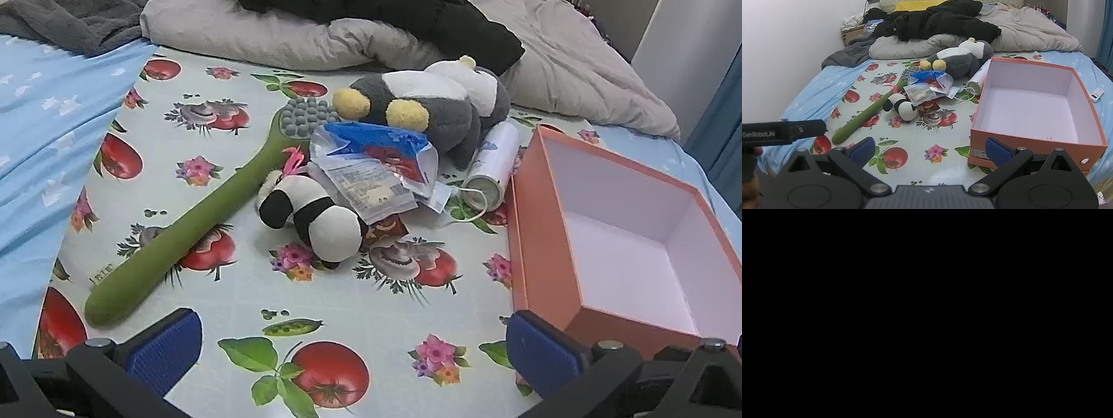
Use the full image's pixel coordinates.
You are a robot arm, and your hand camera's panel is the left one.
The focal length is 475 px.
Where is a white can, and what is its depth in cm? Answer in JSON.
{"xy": [492, 163], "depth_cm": 63.9}
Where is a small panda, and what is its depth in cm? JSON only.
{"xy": [315, 214], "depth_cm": 48.6}
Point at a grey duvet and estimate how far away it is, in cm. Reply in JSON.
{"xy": [293, 27], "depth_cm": 85.4}
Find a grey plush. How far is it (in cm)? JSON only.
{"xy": [432, 108], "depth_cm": 61.4}
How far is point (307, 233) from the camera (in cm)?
49.5
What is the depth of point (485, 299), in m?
0.510
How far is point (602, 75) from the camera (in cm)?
111.5
